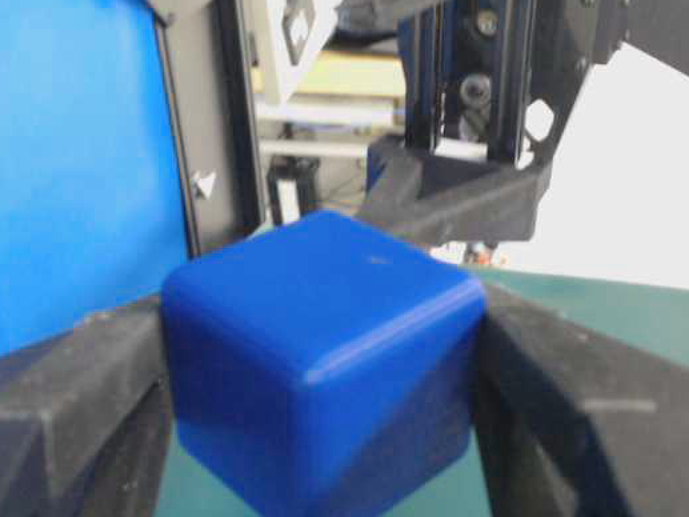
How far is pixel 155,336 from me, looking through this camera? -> 5.3 inches.
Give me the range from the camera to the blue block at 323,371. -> 4.6 inches.
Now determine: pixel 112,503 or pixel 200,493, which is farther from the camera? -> Pixel 200,493.
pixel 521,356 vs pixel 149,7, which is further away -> Pixel 149,7.
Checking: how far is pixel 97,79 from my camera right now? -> 23.7 inches.
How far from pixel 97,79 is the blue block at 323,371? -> 21.0 inches.
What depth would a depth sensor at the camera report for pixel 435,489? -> 24.7 inches.
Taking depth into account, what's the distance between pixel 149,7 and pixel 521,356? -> 22.9 inches.
